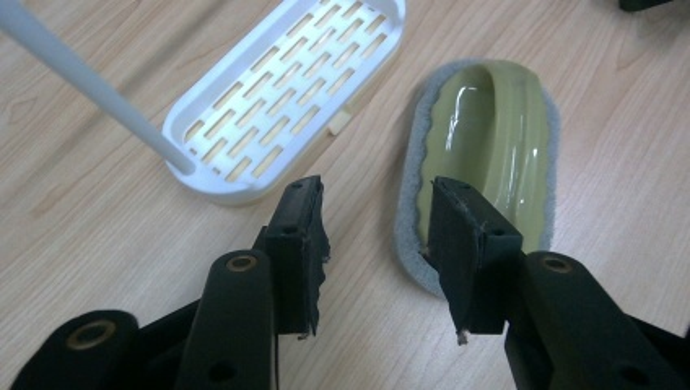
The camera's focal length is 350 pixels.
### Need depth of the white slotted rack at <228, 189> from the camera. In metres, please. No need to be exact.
From the lens, the white slotted rack at <228, 189> is about 0.17 m away.

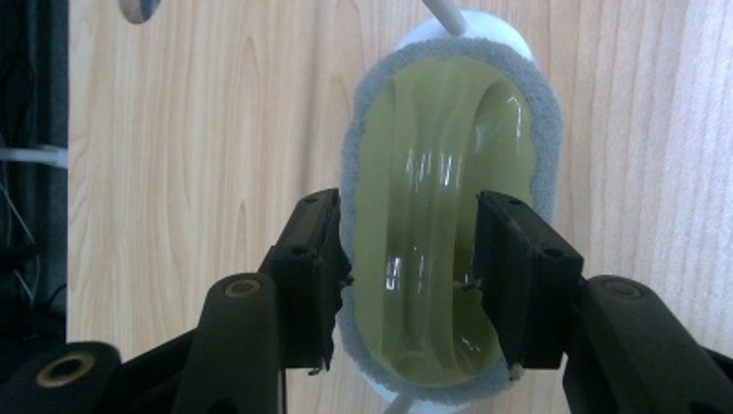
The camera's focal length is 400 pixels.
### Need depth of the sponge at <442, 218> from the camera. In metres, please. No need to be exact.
From the lens, the sponge at <442, 218> is about 0.10 m away.

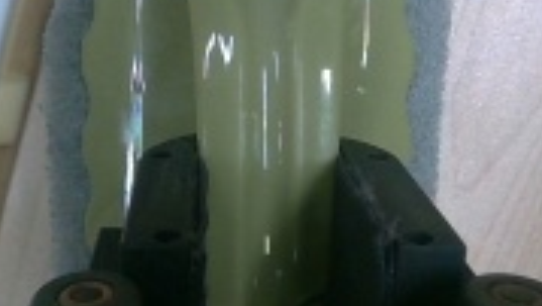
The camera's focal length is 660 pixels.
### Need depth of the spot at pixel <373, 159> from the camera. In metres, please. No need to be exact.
From the lens, the spot at pixel <373, 159> is about 0.10 m away.

